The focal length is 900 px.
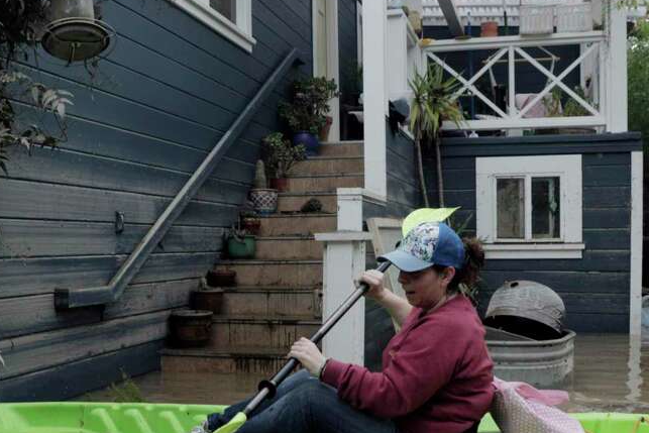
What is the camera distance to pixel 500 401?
3616 mm

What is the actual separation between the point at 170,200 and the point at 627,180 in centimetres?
581

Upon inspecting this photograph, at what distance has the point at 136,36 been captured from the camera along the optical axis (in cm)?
668

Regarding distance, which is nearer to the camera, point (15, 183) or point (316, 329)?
point (15, 183)

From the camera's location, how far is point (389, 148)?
833cm

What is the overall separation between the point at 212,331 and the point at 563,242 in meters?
5.06

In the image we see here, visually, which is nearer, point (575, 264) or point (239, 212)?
point (239, 212)

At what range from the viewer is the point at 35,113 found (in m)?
5.31

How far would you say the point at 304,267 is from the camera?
25.6ft

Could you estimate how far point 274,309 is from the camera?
7444mm

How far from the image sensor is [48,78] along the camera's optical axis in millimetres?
5482

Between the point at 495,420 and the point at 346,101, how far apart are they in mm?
9496

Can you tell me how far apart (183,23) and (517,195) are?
201 inches

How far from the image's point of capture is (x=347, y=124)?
12334mm

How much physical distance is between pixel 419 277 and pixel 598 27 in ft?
28.2

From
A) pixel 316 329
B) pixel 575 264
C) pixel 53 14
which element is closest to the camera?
pixel 53 14

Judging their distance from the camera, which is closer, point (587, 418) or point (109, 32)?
point (109, 32)

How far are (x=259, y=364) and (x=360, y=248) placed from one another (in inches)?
56.1

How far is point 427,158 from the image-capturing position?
10973 mm

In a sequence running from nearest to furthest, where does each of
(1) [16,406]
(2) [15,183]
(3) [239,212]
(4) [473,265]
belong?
(4) [473,265], (1) [16,406], (2) [15,183], (3) [239,212]

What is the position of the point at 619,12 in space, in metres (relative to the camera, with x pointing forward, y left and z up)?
(10.43, -3.24, 2.24)

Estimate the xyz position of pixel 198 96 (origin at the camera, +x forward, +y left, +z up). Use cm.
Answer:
(790, 111, 105)

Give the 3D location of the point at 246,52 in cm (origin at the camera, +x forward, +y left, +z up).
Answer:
(912, 79, 163)
